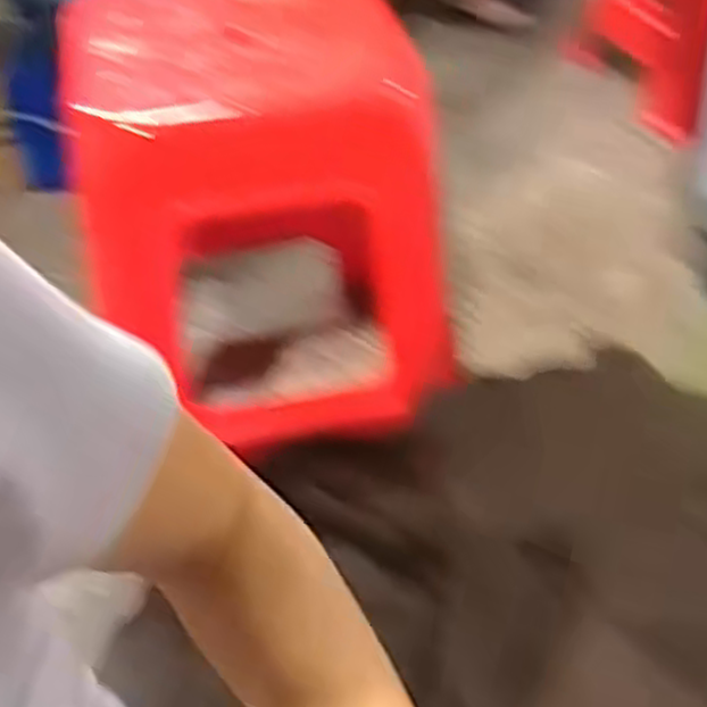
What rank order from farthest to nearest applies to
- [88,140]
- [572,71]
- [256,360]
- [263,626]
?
[572,71]
[256,360]
[88,140]
[263,626]

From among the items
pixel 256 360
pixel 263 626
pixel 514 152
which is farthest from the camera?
pixel 514 152

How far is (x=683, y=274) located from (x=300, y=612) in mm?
1159

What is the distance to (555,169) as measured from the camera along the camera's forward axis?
1.645 meters

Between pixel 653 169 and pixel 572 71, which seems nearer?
pixel 653 169

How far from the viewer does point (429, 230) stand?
815 millimetres

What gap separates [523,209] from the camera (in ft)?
4.978

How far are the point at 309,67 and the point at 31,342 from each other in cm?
59.5

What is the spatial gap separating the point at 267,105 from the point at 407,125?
0.404 ft

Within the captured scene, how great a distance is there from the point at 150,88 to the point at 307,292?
577 millimetres

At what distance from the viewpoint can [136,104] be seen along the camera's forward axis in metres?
0.747

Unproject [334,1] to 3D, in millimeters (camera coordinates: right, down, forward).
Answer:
(-19, -347, 854)

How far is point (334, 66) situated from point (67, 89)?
9.23 inches

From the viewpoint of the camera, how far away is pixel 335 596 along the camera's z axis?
39.6 cm

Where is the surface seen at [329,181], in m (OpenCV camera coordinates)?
(-0.021, -0.150, 0.758)

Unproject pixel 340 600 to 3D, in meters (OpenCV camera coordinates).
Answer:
(-0.006, 0.111, 0.395)

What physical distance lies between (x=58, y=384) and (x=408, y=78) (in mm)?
593

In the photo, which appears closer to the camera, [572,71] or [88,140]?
[88,140]

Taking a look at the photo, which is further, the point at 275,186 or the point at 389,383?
the point at 389,383

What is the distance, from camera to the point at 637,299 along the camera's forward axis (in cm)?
141.6

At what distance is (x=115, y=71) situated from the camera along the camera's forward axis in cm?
78.1

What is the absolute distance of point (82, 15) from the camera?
859mm

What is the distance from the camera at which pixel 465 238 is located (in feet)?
4.675
